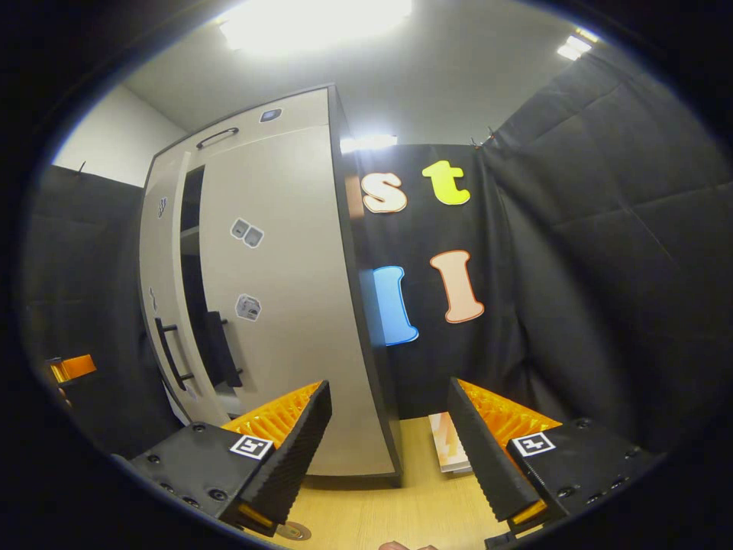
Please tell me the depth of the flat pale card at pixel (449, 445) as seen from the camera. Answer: Estimated at 467 millimeters.
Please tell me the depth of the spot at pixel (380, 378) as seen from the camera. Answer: Estimated at 387 millimeters.
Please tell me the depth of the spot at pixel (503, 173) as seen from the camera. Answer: Estimated at 886 millimeters.
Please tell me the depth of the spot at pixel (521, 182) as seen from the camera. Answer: Estimated at 770 millimeters.
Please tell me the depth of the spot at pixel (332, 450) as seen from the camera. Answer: Estimated at 366 millimeters.
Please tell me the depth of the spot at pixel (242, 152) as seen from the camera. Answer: Estimated at 386 millimeters.
